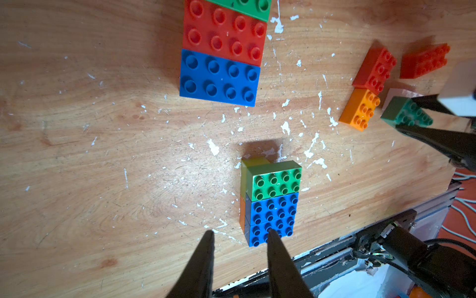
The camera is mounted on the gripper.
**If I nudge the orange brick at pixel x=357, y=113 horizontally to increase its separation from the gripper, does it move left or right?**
right

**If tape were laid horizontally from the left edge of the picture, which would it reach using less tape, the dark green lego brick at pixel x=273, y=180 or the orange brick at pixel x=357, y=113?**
the dark green lego brick

